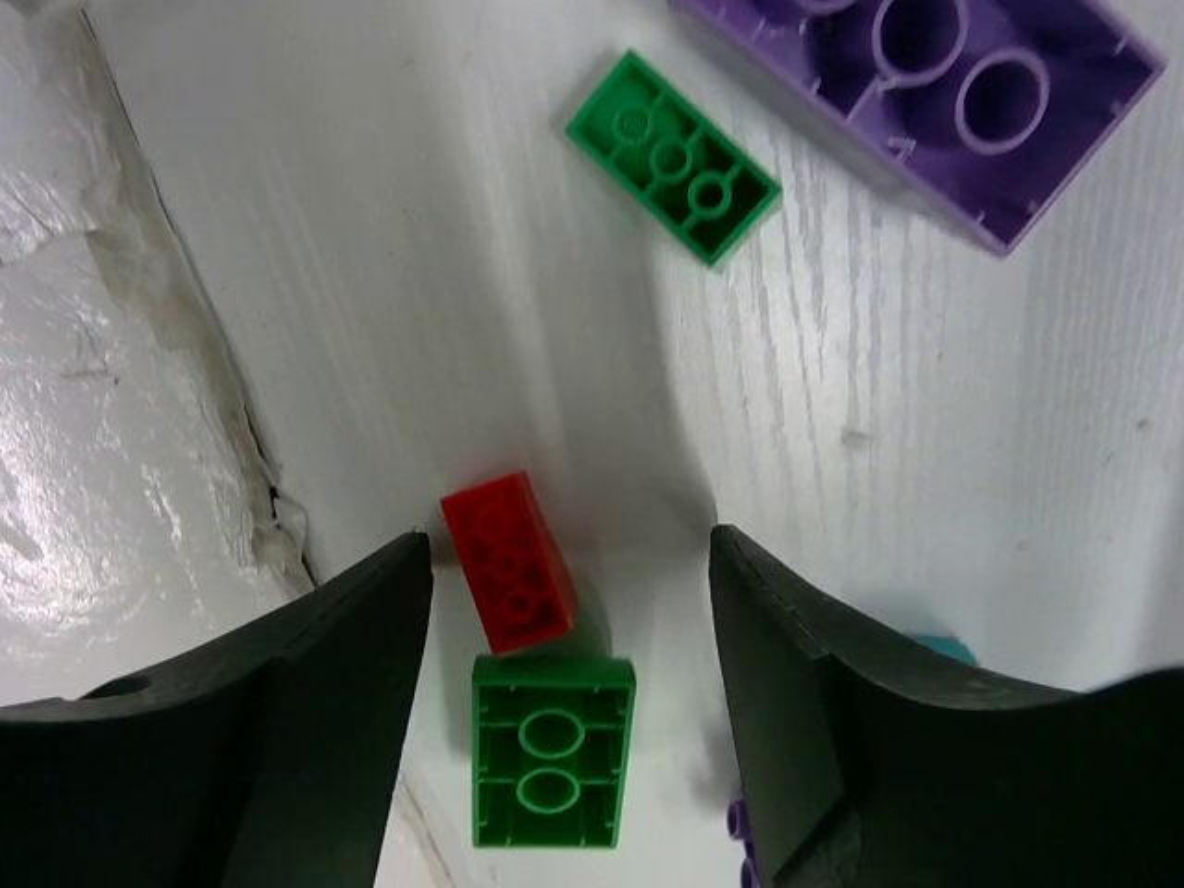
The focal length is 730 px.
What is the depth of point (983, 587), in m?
0.163
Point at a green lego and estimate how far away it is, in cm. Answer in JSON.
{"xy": [552, 716], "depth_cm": 14.8}
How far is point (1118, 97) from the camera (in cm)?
10.2
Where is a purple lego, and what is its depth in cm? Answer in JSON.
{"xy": [985, 100], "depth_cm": 10.5}
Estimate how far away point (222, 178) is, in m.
0.120
